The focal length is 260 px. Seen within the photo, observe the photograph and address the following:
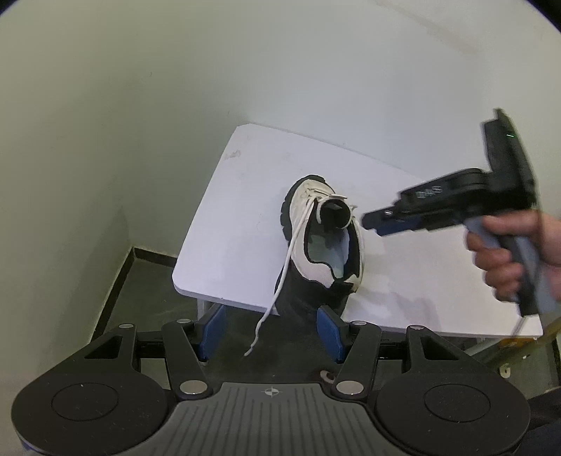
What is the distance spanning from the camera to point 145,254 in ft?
3.681

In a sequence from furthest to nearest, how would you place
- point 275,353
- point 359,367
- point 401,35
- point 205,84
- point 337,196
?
point 275,353
point 205,84
point 401,35
point 337,196
point 359,367

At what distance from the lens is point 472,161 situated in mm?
617

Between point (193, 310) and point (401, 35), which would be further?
point (193, 310)

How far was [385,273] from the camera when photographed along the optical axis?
1.393 ft

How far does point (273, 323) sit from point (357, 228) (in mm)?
848

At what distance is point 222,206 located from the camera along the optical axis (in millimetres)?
429

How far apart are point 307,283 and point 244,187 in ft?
0.830

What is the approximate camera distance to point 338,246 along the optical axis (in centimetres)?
33.9

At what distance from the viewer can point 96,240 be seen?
2.484ft

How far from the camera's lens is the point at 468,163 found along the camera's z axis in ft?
2.047

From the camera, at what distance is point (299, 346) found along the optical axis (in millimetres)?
1054

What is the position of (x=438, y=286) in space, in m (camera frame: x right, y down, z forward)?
(0.318, 0.077, 0.439)

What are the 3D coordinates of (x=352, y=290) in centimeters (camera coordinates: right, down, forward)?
(8.5, 4.8, 27.8)

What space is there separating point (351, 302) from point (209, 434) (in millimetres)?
355

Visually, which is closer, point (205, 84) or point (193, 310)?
point (205, 84)

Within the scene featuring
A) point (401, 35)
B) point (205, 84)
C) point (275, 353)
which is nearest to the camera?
point (401, 35)

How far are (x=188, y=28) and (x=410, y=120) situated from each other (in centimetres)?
60.4

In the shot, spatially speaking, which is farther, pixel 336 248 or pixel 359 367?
pixel 336 248

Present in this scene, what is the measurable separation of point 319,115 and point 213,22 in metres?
0.357

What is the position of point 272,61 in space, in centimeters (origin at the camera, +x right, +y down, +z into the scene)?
(-0.5, -43.2, 50.9)

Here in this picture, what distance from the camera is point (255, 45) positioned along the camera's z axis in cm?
47.9

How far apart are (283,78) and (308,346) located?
0.978m
